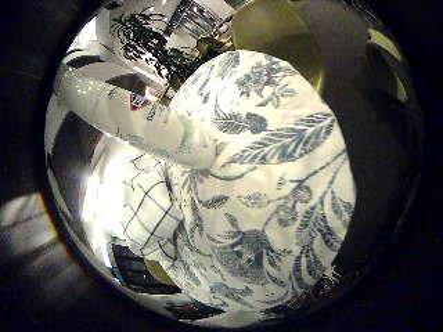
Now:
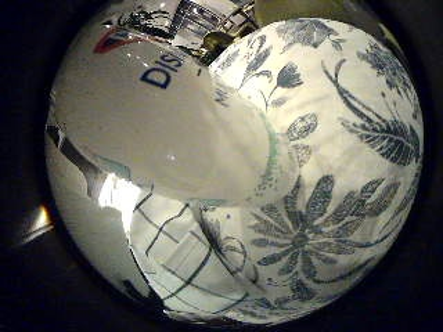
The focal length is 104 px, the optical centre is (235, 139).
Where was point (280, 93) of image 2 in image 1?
[201, 106]
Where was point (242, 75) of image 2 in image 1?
[196, 93]
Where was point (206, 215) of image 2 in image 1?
[168, 171]
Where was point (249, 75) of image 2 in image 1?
[197, 94]
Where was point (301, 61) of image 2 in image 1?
[213, 88]
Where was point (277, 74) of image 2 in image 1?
[204, 95]
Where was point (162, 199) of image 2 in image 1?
[146, 159]
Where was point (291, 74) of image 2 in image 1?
[207, 95]
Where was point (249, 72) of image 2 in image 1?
[198, 92]
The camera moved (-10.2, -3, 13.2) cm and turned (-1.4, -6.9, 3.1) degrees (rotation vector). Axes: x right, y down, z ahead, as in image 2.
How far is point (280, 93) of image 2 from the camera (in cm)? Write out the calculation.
Match in image 1: (201, 106)
Lens distortion: too large to triangulate
Depth ≈ 9.9 cm
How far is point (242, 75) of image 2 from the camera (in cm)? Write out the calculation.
Match in image 1: (196, 93)
Lens distortion: too large to triangulate
Depth ≈ 16.0 cm
